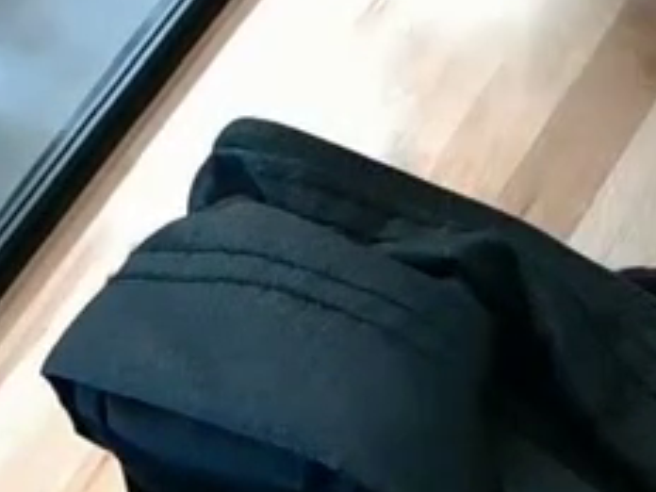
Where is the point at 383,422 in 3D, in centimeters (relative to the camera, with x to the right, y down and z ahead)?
(0.5, 1.7, 8.9)

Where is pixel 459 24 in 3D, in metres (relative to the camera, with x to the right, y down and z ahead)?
(0.070, -0.116, 0.487)

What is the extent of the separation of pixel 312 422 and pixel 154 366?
2.3 cm

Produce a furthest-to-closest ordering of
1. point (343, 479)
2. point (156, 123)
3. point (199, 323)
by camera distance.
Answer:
point (156, 123), point (199, 323), point (343, 479)

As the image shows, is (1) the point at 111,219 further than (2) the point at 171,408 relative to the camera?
Yes

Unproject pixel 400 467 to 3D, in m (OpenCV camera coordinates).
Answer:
(0.007, 0.021, 0.085)

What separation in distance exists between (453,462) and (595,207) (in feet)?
1.020

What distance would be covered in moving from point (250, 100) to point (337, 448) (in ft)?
1.548

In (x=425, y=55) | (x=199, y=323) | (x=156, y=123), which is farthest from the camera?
(x=156, y=123)

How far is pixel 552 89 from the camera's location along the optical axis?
42.8 centimetres

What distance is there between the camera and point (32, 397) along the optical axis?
50.3 cm

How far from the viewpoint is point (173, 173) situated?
0.545 meters

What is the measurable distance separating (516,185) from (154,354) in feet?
1.056

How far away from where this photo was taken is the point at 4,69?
268.7 centimetres

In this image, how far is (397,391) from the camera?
0.093 meters

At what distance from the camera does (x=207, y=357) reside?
10.3 centimetres

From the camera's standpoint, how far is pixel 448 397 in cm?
9.4

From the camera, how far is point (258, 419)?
94 mm

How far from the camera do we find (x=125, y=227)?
54.3cm

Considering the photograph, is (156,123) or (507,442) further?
(156,123)

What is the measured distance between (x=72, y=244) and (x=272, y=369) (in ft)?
1.594

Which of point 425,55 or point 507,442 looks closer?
point 507,442

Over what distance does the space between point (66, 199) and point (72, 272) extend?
58mm
